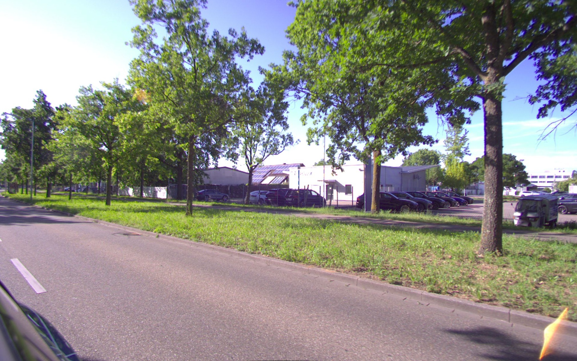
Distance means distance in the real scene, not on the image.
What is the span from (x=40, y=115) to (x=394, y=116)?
43.0 metres

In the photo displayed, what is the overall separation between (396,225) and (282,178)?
175 ft

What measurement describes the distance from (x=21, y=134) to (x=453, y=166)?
5863 cm

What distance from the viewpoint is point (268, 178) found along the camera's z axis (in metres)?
67.0

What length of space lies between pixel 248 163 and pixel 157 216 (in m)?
11.4

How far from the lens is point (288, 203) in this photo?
83.6 feet

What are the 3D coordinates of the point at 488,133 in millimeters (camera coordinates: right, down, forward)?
(4188, -923, 6129)

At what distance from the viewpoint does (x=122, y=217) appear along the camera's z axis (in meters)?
13.7

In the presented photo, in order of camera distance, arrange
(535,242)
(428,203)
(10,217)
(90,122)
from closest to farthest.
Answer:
(535,242)
(10,217)
(90,122)
(428,203)

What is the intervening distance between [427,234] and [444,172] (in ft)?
155

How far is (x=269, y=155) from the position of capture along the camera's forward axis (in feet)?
78.5

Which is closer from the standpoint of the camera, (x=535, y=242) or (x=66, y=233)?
(x=535, y=242)

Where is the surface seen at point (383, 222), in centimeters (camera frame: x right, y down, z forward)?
(406, 169, 1230)

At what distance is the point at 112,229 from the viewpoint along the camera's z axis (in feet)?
37.3

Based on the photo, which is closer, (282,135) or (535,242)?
(535,242)

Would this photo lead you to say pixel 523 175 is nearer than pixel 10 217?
No

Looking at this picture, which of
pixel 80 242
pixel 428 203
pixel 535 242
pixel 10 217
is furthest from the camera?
pixel 428 203

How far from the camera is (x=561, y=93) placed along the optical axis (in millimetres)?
11248

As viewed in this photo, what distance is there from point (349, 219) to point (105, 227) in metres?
10.2

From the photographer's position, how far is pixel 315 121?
19.4 m

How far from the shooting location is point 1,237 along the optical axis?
29.6 ft

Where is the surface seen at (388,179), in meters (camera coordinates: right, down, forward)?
(14.18, 0.02, 40.74)

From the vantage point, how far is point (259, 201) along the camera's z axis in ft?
91.8
